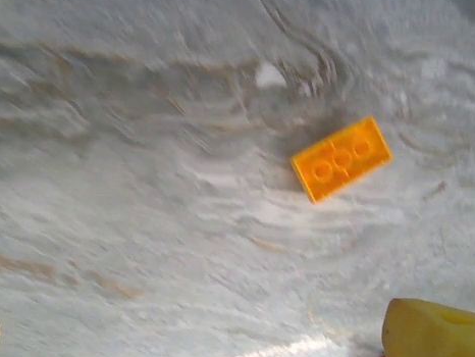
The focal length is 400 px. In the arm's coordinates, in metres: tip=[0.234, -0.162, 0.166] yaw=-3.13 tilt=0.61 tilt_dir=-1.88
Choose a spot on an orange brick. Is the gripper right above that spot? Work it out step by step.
Orange brick: pixel (327, 166)
Spot straight below the gripper: (134, 262)
Gap right in the image ≈ 0.118 m
Gap up in the image ≈ 0.059 m
Image right, in the arm's axes = (cos(yaw), sin(yaw)) = (cos(-3.13), sin(-3.13)) = (-1.000, -0.012)
Image up, in the arm's axes = (-sin(yaw), cos(yaw)) = (0.012, -1.000)
Move = gap right · image right + gap up · image up = 0.118 · (-1.000, -0.012) + 0.059 · (0.012, -1.000) = (-0.117, -0.060) m
Target = tip + move = (0.234, -0.162) + (-0.117, -0.060) = (0.117, -0.222) m
Length of the move = √((-0.117)² + (-0.060)²) = 0.131 m
Lined up (within 0.02 m)? 0.131 ≥ 0.02, so no
